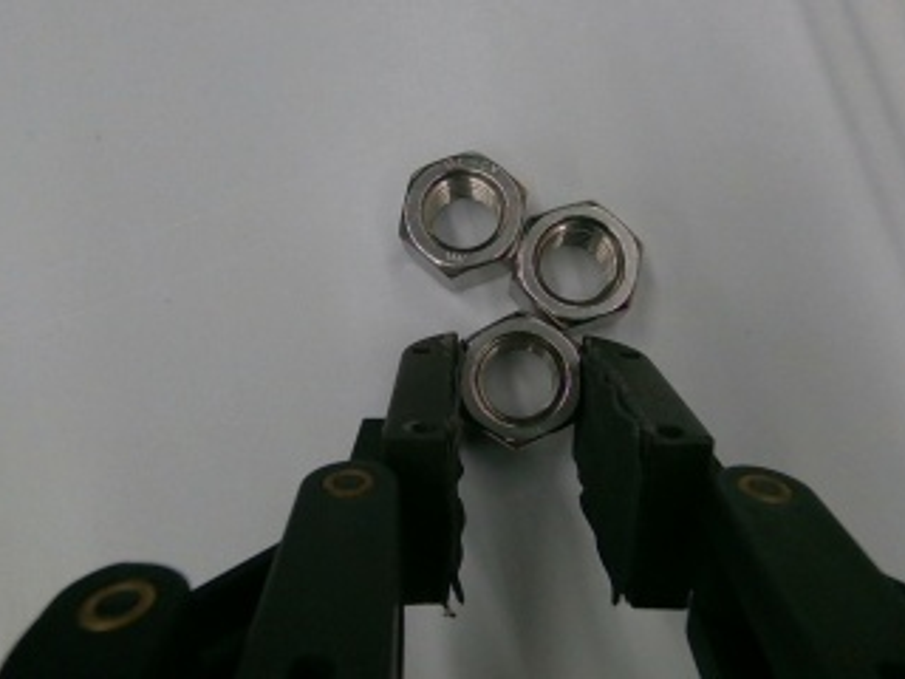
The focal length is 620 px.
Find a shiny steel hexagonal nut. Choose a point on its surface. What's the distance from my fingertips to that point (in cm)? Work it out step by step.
Where the fingertips would meet: pixel (505, 375), depth ≈ 11.2 cm
Shiny steel hexagonal nut: pixel (518, 332), depth ≈ 8.7 cm
Ahead = object depth − fingertip depth = 8.7 − 11.2 = -2.5 cm
Right of the fingertips ≈ 0.0 cm
Down from the fingertips ≈ -0.7 cm
Straight-line distance = √(ahead² + right² + down²) = √((-2.5)² + 0.0² + (-0.7)²) = 2.6 cm
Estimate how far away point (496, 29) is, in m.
0.126
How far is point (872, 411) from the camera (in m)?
0.110
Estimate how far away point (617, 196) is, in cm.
11.9
